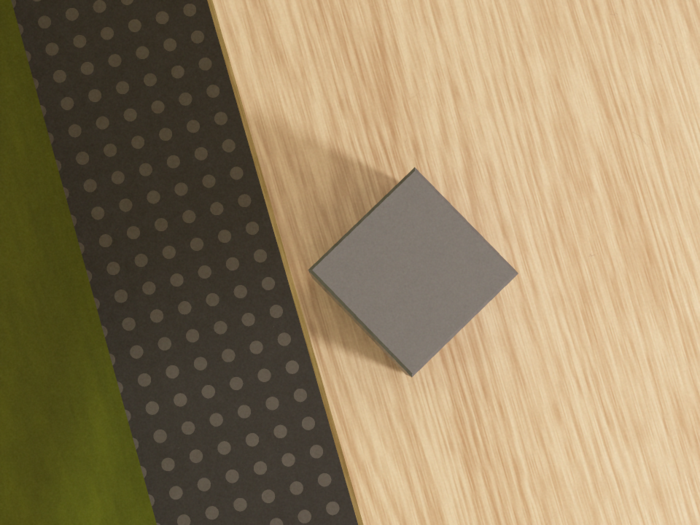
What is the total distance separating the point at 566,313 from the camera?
484 millimetres

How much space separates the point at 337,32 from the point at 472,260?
4.52 inches

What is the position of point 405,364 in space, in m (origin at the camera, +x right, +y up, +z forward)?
(0.019, -0.035, 0.432)

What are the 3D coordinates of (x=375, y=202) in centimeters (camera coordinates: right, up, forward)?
(1.0, 2.3, 48.7)

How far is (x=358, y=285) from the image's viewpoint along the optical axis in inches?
17.07

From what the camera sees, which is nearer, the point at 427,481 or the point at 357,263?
the point at 357,263

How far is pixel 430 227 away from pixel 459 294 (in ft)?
0.082

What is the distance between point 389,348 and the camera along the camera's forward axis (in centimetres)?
43.2

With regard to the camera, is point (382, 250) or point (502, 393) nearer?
point (382, 250)

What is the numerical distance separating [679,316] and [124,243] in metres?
0.799

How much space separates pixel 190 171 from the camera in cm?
121.1

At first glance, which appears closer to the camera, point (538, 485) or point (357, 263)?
point (357, 263)

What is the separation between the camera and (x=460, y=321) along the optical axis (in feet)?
1.420

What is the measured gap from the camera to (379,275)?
434 mm

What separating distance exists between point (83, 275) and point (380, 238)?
793 mm

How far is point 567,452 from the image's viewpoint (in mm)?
481

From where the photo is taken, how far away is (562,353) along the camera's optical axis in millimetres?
483

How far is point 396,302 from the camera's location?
1.422 feet

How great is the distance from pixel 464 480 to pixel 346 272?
0.101 metres

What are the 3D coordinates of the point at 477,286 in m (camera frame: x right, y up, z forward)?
(0.044, -0.008, 0.434)

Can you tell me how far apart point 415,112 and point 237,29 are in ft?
0.250
